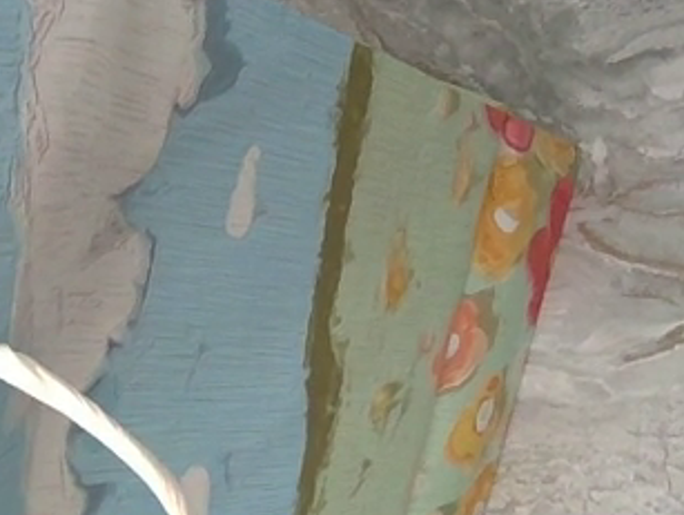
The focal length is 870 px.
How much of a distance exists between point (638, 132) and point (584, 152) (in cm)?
1.9

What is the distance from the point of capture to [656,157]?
322 mm

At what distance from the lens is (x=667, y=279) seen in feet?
1.039

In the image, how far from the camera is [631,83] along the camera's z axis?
329 millimetres

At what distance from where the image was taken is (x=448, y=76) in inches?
14.64

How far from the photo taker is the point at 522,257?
0.316 meters

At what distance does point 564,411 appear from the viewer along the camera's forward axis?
33.3 centimetres

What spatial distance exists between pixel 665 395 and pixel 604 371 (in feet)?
0.069

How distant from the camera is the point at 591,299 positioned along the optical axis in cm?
33.1

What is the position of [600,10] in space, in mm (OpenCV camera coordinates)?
(93, -91, 337)

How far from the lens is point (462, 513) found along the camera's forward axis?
33.0cm

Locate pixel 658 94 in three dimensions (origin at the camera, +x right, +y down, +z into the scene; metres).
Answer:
(0.108, -0.057, 0.323)

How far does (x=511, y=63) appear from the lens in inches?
14.00

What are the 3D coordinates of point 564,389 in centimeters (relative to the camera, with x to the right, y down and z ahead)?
(7.9, 4.8, 33.3)
